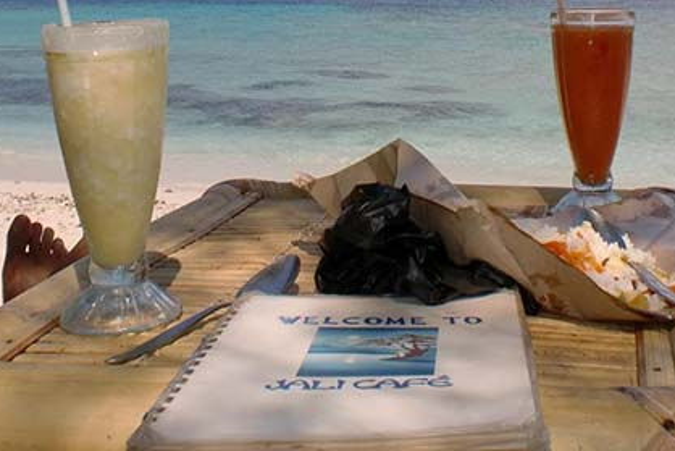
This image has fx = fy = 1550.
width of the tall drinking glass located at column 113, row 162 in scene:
6.6 cm
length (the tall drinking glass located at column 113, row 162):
21.8 cm
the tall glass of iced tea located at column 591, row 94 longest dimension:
17.4 cm
